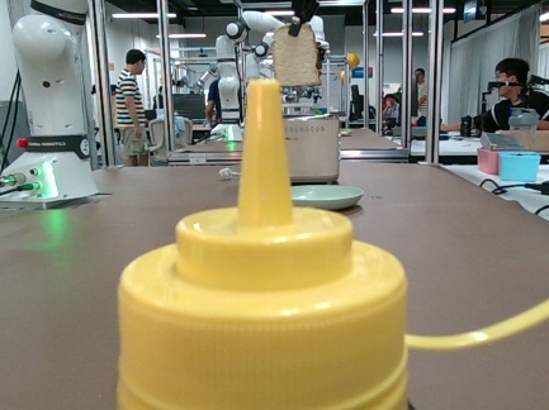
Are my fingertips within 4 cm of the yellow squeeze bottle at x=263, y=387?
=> nope
